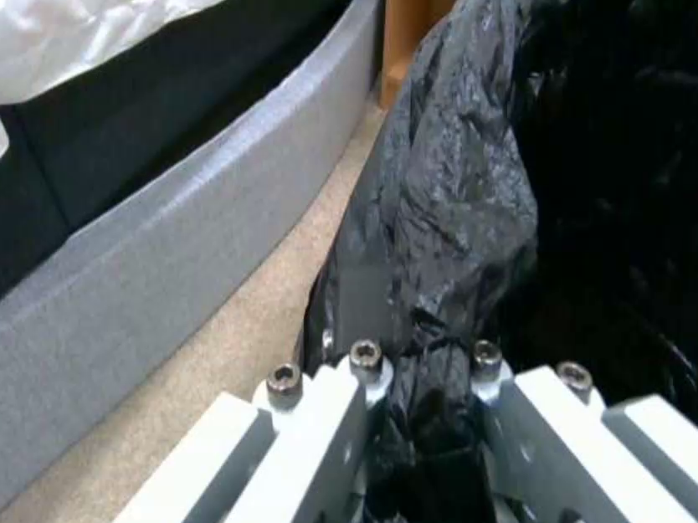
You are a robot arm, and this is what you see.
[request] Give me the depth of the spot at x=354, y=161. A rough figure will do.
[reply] 85 centimeters
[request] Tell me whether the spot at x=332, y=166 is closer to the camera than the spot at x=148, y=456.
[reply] no
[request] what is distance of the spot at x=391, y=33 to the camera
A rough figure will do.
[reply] 88 centimeters
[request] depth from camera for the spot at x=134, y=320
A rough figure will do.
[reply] 51 centimeters
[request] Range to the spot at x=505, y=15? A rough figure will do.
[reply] 13 centimeters
